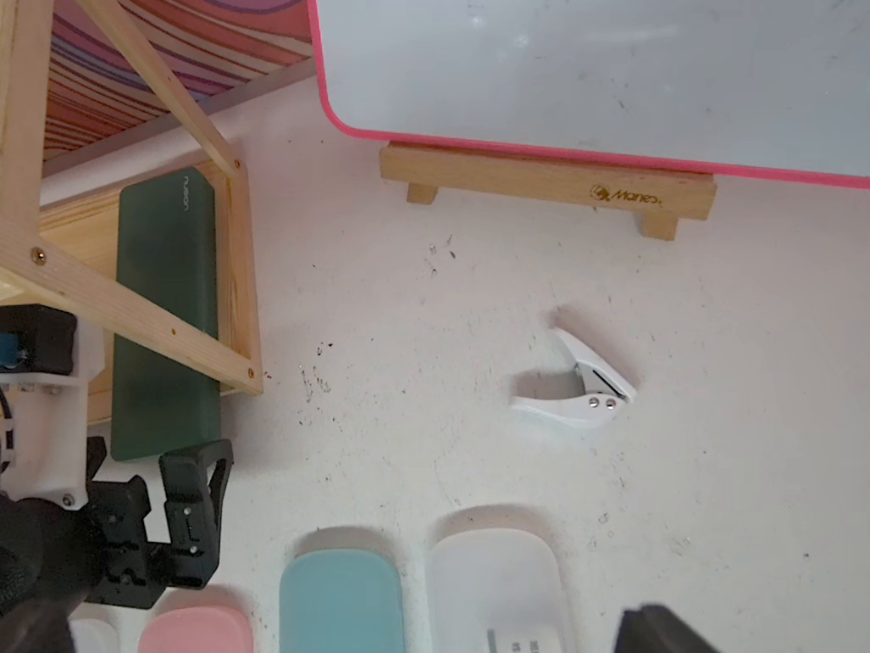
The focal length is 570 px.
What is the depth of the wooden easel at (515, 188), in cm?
33.2
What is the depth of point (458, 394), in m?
0.374
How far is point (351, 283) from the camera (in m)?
0.420
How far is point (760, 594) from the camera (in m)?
0.297
